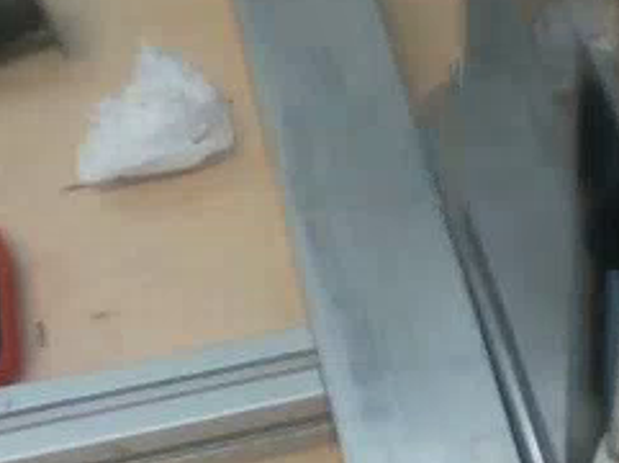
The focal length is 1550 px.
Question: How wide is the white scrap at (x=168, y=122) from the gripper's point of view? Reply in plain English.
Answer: A gripper closing on the white scrap at (x=168, y=122) needs an opening of about 5.1 cm.

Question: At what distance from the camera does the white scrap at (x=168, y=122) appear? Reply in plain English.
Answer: In this image, the depth of the white scrap at (x=168, y=122) is roughly 58.9 cm.

